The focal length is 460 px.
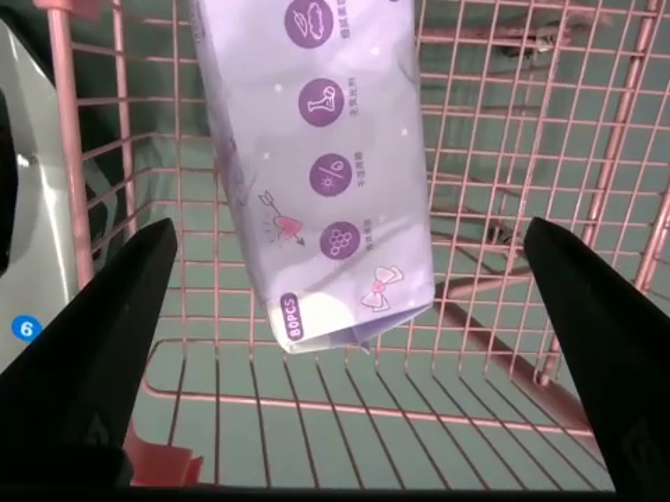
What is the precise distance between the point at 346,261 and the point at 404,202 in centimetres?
3.9

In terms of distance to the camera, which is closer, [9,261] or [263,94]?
[263,94]

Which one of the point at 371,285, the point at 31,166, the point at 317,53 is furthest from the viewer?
the point at 31,166

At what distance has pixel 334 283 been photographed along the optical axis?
0.22m

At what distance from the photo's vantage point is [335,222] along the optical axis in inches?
8.34

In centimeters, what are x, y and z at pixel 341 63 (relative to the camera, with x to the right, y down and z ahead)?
(0.2, -7.8, 19.1)

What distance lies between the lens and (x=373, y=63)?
194 mm

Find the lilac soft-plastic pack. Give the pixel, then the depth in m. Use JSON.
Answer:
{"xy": [321, 154], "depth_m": 0.200}

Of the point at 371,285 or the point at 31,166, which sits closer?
the point at 371,285

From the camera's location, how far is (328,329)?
0.23 meters

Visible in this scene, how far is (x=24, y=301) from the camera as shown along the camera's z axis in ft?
2.23

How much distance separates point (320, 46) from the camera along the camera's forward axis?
0.19 metres

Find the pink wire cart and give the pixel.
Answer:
[567,113]

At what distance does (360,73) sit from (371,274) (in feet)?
0.30

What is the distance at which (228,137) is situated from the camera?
0.631ft

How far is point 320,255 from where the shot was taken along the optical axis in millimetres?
216

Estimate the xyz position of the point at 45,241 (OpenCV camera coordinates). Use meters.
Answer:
(-0.433, -0.013, 0.655)

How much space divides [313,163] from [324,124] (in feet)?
0.06

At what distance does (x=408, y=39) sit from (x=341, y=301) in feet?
0.40
